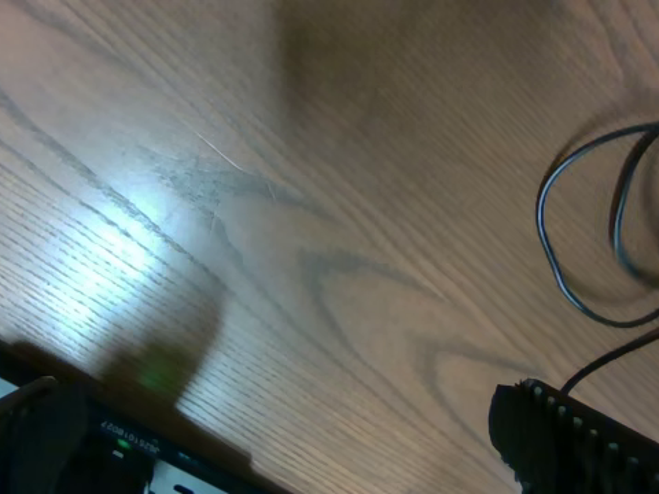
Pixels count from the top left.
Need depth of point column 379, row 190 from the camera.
29.5 centimetres.

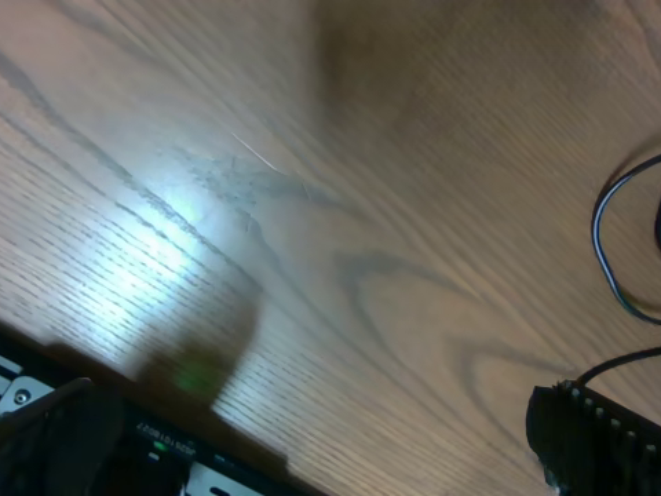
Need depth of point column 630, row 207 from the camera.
31.0 centimetres.

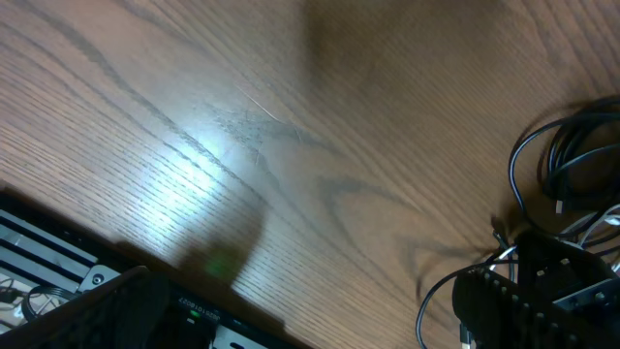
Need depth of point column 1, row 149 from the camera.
26.6 centimetres.

